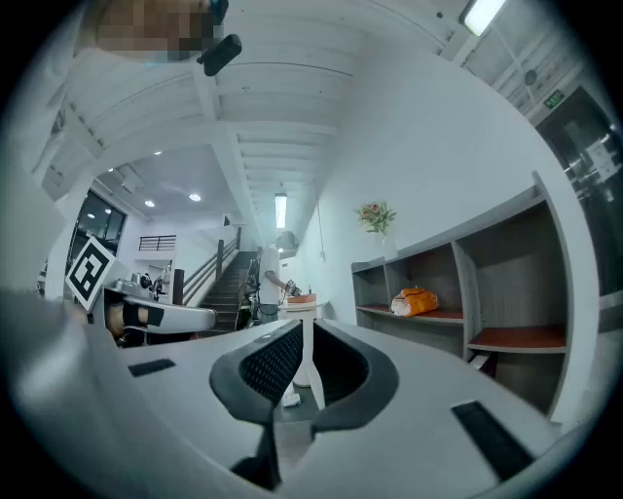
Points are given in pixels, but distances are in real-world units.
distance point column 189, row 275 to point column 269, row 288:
281.4 centimeters.
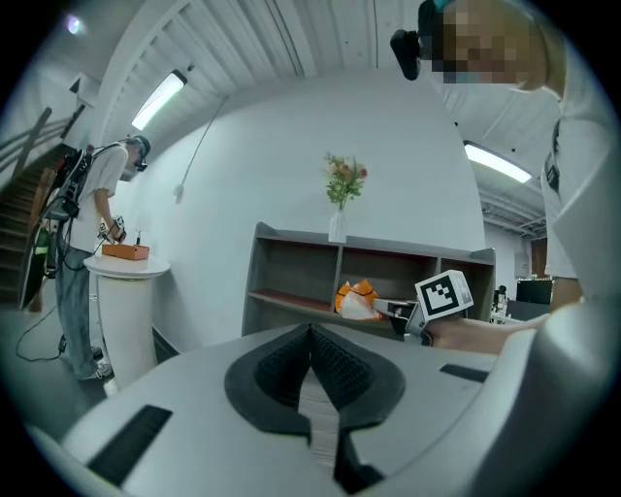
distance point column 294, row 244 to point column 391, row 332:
49.8 centimeters.
